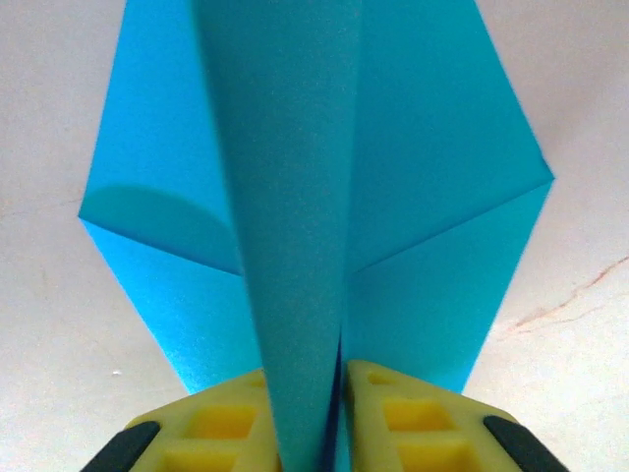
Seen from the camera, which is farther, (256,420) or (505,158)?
(505,158)

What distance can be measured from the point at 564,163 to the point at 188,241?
0.09 meters

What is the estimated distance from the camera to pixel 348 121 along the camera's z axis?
78 mm

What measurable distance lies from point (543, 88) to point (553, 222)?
0.03 m

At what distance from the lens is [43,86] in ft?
0.27

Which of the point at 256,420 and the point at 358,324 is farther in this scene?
the point at 358,324

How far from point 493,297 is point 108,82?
0.10 m

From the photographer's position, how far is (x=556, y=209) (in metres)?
0.09

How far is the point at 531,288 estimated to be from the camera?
0.10 m

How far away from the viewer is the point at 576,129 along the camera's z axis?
88 millimetres

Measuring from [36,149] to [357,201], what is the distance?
0.07 m

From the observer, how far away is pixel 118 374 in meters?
0.09

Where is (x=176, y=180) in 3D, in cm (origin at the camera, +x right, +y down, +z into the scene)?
(-3.0, -1.2, 8.4)

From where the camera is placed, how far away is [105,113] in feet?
0.27

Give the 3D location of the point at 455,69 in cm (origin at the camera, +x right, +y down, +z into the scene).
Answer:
(3.0, -3.5, 8.1)

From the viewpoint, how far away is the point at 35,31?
3.10 inches

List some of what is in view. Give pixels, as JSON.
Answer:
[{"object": "folded cyan-blue paper plane", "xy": [296, 177]}]
